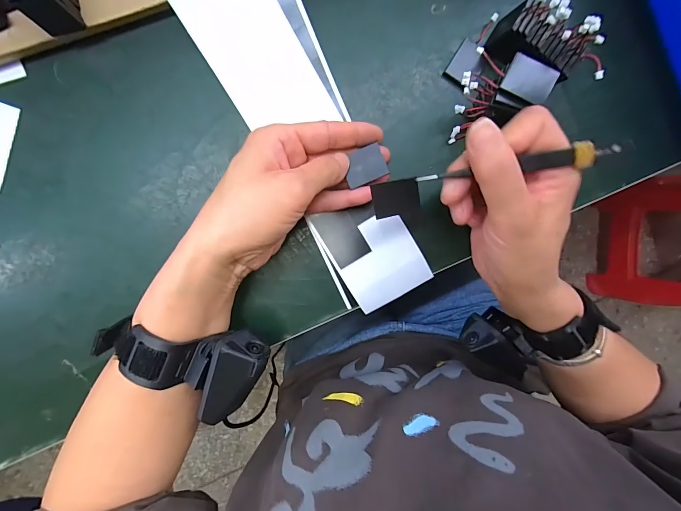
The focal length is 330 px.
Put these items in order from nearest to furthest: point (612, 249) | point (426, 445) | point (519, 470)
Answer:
point (519, 470) < point (426, 445) < point (612, 249)

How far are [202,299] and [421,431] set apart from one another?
7.09 inches

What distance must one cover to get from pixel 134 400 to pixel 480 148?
0.260m

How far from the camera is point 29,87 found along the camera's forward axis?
248 mm

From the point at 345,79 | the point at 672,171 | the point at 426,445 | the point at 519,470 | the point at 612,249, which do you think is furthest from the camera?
the point at 612,249

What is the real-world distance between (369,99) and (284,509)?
297 millimetres

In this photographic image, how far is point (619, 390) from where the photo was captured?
0.259 metres

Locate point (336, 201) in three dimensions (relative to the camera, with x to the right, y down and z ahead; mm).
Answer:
(-3, -41, 245)

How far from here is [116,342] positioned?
0.208 meters

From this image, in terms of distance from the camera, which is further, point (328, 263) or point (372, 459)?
point (328, 263)

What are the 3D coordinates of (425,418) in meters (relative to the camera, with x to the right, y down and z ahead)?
(0.064, 0.123, 0.248)

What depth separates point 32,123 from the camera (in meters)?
0.250

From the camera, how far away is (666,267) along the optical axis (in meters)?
1.028

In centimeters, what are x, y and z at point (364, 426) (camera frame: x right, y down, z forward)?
(1.8, 13.0, 24.9)

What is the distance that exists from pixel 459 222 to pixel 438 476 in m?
0.160

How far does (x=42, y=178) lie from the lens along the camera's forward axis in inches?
9.92

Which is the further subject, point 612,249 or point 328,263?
point 612,249

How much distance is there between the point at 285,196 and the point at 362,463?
179 mm

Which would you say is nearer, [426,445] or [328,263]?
[426,445]

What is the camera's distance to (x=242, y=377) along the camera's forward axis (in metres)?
0.214

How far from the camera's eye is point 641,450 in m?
0.228

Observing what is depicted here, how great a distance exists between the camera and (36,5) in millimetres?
211

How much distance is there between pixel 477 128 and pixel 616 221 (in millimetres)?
1046
